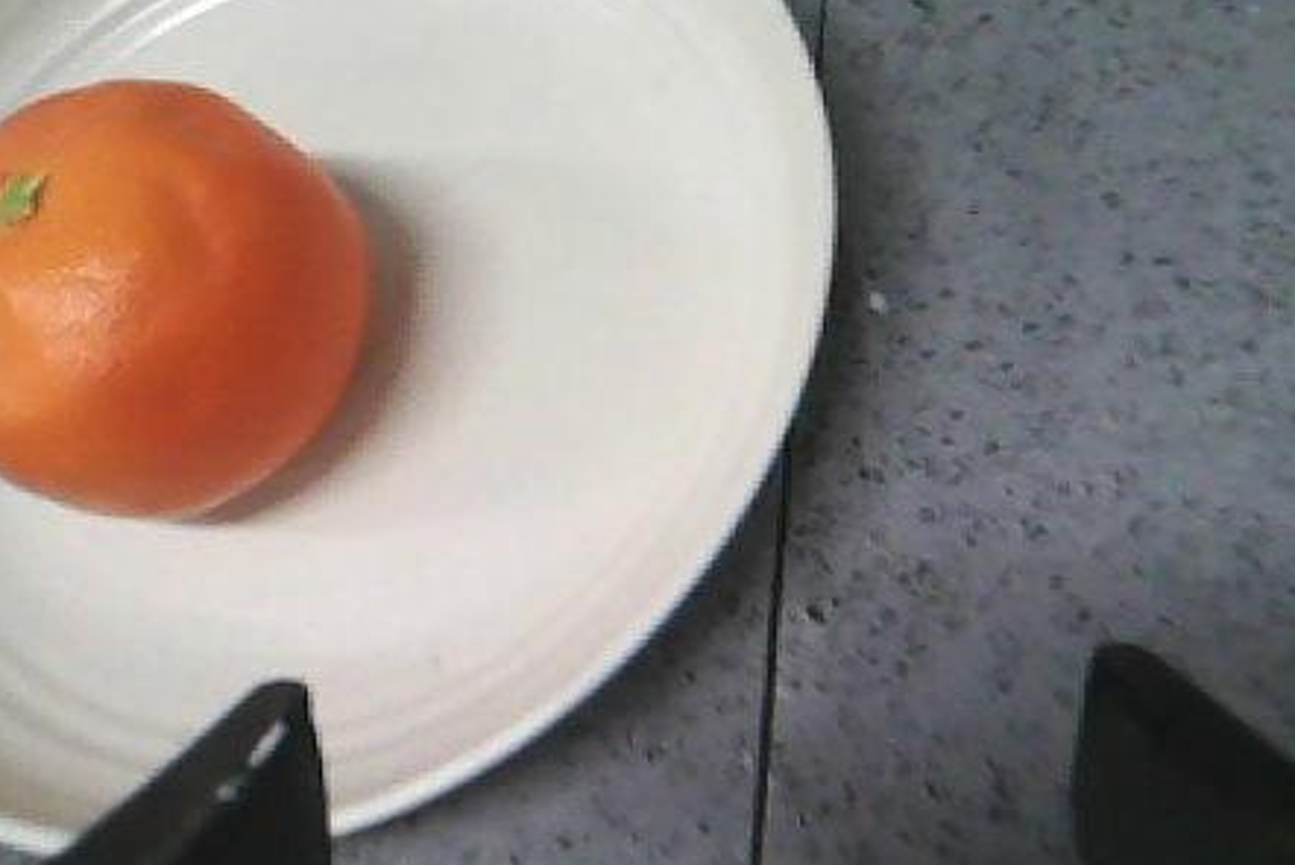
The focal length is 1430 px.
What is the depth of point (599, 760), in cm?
22.1
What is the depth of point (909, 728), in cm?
21.3
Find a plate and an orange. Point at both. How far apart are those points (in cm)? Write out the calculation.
Plate: pixel (555, 233), depth ≈ 26.3 cm
Orange: pixel (130, 294), depth ≈ 21.0 cm
Offset across the image ≈ 5.8 cm
Depth offset = 26.3 - 21.0 = 5.3 cm
Straight-line distance = √(offset across the image² + depth offset²) = √(5.8² + 5.3²) = 7.9 cm
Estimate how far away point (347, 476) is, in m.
0.250
